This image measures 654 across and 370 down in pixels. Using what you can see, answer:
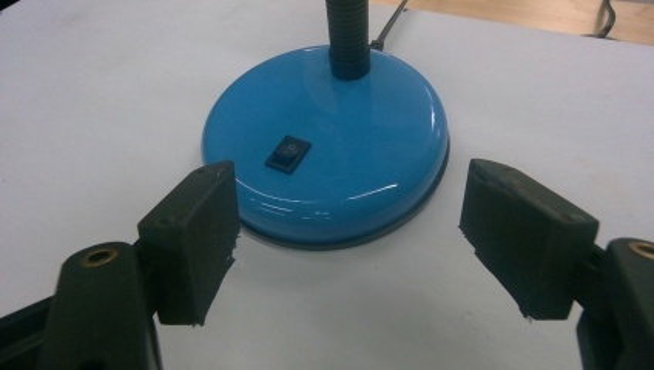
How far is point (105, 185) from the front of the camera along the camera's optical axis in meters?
0.199

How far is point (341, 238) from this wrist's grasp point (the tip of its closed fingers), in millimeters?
49

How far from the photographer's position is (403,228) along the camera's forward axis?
16.7 cm

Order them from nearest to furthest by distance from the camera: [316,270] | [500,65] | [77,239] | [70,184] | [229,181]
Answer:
1. [229,181]
2. [316,270]
3. [77,239]
4. [70,184]
5. [500,65]

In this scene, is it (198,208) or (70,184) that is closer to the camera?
(198,208)

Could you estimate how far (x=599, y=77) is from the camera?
0.708 ft

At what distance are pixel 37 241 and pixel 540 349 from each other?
0.820 ft

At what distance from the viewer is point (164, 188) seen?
19.4 centimetres

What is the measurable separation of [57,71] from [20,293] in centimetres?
19.8

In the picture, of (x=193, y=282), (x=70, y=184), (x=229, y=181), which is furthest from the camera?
(x=70, y=184)

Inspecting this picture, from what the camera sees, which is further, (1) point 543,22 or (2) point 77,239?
(1) point 543,22

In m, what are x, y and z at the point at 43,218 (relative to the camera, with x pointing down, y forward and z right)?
(0.018, 0.190, -0.161)

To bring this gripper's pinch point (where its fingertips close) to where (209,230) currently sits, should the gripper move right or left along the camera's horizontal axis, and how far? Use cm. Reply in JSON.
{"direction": "left", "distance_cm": 3.7}

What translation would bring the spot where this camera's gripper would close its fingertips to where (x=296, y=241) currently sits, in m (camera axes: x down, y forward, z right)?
(0.018, 0.049, -0.023)

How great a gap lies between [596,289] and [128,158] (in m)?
0.233

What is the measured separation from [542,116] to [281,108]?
0.514 feet

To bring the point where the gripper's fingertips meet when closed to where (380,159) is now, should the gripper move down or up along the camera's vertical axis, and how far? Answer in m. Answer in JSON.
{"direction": "up", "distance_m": 0.021}

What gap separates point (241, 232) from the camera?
17.4cm

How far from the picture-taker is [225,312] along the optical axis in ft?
0.496

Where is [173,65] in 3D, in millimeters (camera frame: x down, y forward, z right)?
(-96, 264, -121)

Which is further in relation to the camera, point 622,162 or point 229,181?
point 622,162

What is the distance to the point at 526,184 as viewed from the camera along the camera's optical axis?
8.5cm

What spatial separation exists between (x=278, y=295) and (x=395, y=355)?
56 millimetres

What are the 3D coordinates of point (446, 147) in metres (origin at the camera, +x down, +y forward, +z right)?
(-0.020, 0.175, 0.063)

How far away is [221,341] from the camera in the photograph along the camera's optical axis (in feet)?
0.473

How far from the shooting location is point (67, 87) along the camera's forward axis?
10.26 inches

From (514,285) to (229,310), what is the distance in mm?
118
